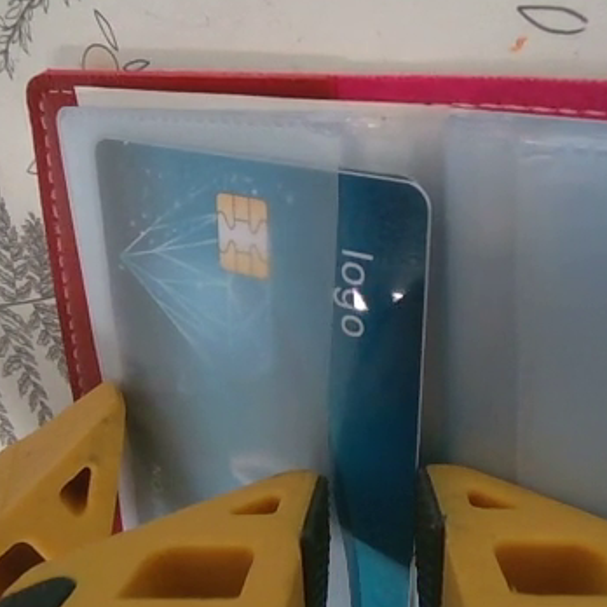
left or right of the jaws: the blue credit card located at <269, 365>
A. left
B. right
A
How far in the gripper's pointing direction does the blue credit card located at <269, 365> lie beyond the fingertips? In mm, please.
9mm
